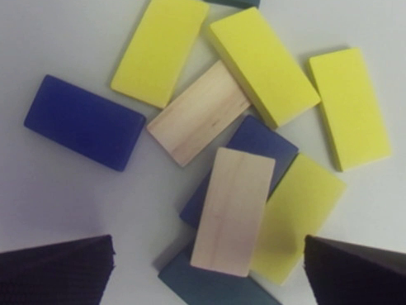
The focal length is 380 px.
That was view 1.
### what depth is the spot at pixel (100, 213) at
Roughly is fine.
~13 centimeters

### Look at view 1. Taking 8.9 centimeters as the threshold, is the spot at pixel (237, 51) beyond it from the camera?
Yep

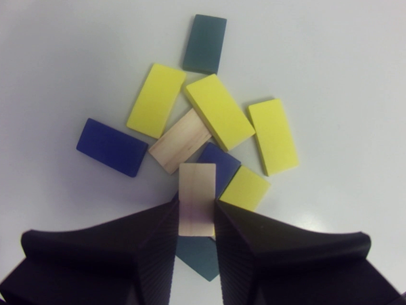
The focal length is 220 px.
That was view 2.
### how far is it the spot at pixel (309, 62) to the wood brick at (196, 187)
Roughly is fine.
~11 centimeters

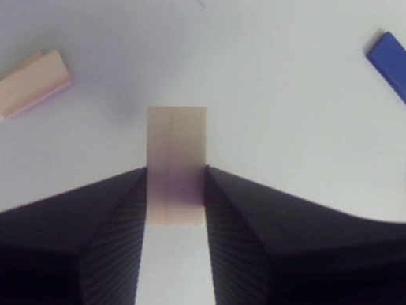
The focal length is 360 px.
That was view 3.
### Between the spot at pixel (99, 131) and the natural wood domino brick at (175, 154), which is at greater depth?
The spot at pixel (99, 131)

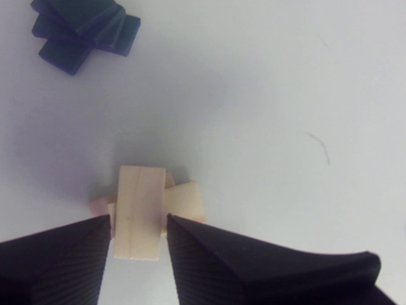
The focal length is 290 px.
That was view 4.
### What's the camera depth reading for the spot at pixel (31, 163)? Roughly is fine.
~12 centimeters

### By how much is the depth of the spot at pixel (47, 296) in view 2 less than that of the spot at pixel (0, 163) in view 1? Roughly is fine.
10 centimeters

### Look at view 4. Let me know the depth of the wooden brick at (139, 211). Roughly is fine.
~12 centimeters

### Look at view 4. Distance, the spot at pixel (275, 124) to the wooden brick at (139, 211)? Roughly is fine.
~8 centimeters

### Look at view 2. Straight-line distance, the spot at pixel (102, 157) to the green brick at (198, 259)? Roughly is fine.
~8 centimeters

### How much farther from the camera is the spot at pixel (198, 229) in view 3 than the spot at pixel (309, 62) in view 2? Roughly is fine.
5 centimeters

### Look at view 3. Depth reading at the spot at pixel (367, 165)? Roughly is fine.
~18 centimeters

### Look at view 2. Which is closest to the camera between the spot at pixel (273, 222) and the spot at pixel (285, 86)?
The spot at pixel (273, 222)

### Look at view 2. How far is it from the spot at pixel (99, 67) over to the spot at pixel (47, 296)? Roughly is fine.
~13 centimeters

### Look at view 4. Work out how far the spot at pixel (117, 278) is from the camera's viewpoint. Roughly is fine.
~12 centimeters

